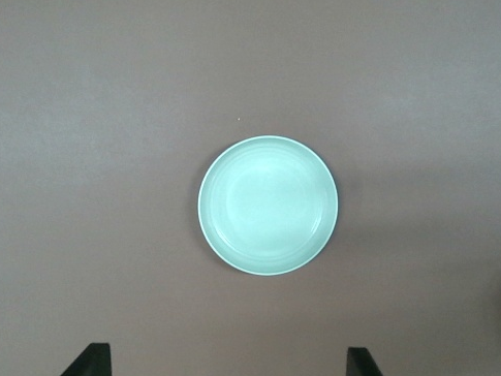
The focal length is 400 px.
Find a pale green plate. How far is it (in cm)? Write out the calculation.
Pixel: (268, 198)
Opposite edges: (218, 254), (317, 156)
Size in the image = sqrt((317 - 218)^2 + (254 - 156)^2) = 139 px
Actual size ≈ 18.4 cm
Distance = focal length * actual size / size in the image = 400 * 18.4 / 139 = 52.9 cm
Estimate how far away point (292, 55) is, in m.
0.513
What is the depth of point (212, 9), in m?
0.503
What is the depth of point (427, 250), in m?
0.552
